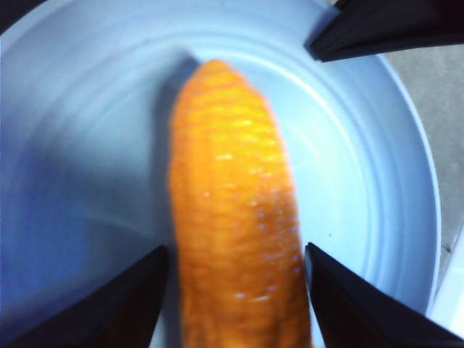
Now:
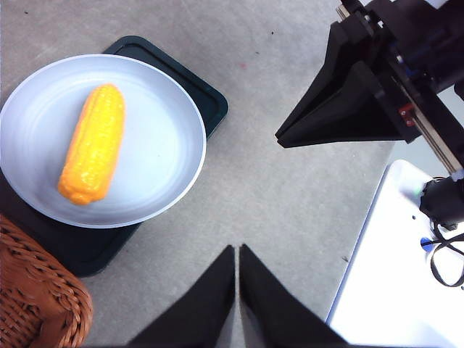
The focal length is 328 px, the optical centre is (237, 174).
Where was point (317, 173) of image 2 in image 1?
[422, 103]
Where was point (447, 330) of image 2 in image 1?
out of view
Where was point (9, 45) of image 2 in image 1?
out of view
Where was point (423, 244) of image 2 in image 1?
out of view
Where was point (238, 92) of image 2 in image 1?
out of view
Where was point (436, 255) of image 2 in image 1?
out of view
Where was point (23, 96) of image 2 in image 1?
out of view
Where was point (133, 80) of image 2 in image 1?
out of view
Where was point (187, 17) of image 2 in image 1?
out of view
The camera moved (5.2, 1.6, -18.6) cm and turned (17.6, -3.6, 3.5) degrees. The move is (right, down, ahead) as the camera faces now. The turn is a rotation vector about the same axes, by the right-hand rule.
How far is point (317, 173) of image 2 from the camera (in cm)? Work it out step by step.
In image 1: (422, 103)
Lens distortion: small
With the camera's turn undone = (422, 103) rotated by (-17.6, 3.6, -3.5) degrees = (444, 192)
Disparity in x = 444 - 317 = 127 px
Pixels from centre = 444 - 237 = 207 px
Depth = (focal length × move right - pixels from centre × move ahead) / disparity = (328 × 5.2 - 207 × (-18.6)) / 127 = (1705.6 - (-3850.2)) / 127 = 5555.8 / 127 = 43.7 cm
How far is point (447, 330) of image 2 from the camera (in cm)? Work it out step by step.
In image 1: out of view, so can't triangulate
Depth ≈ 40.2 cm
